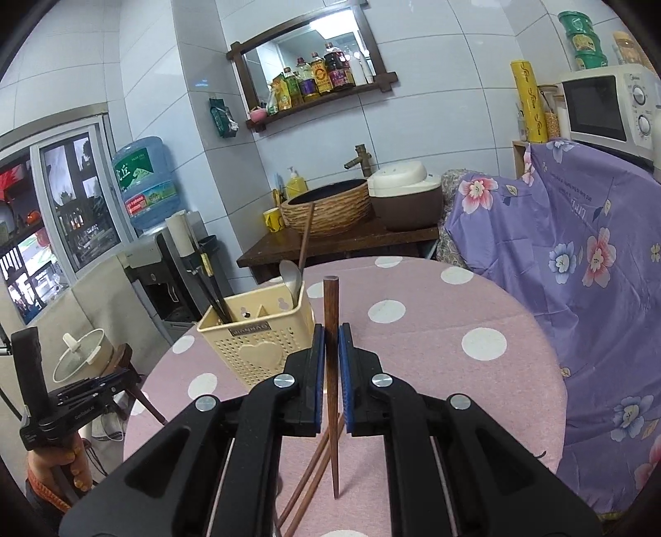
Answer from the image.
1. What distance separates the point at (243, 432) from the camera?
0.049 metres.
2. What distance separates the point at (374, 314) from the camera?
0.461 metres.
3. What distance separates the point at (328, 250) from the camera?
0.869 metres.
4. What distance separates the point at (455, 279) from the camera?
0.476 metres.
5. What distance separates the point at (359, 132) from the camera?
1.065 metres.
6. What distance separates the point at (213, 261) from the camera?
1.090 metres.
